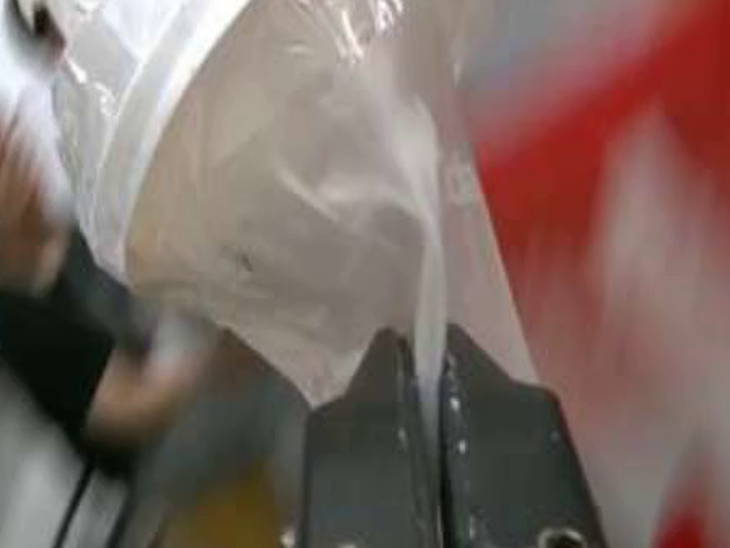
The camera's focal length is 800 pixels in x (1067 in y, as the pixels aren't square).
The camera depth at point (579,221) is 31.3 cm.
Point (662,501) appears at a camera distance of 39.9 cm.
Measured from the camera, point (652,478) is 39.0 cm away.
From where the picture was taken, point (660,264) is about 32.0 cm away.
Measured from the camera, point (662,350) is 34.4 cm away.
